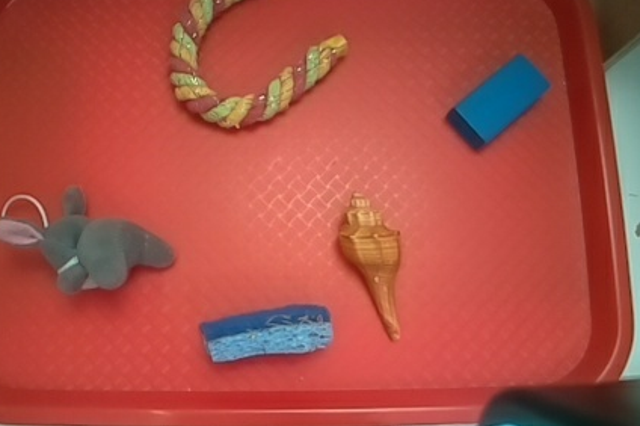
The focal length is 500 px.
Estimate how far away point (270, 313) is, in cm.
28.4
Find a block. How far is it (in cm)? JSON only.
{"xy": [497, 100], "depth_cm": 30.5}
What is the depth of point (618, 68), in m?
0.328
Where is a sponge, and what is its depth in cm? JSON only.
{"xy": [267, 334], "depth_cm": 27.8}
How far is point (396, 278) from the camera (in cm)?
30.0
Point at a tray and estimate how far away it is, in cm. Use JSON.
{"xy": [286, 405], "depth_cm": 27.9}
